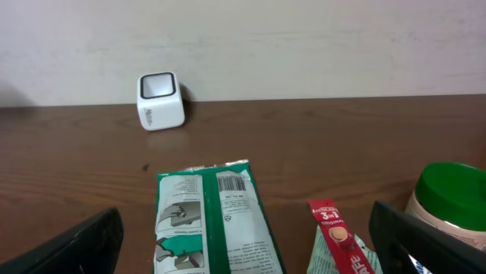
- axial distance tip to the green-lidded jar seen at (448, 199) (inches): 4
- axial distance tip to the red sachet seen at (350, 258) (inches): 3
- axial distance tip to the white barcode scanner seen at (159, 98) (inches): 16
- L/R of the red sachet seen at (350, 258) w.r.t. gripper: right
- Up/down to aim the jaws at the red sachet seen at (350, 258) (camera frame): down
- lateral correction for the green-lidded jar seen at (448, 199): right
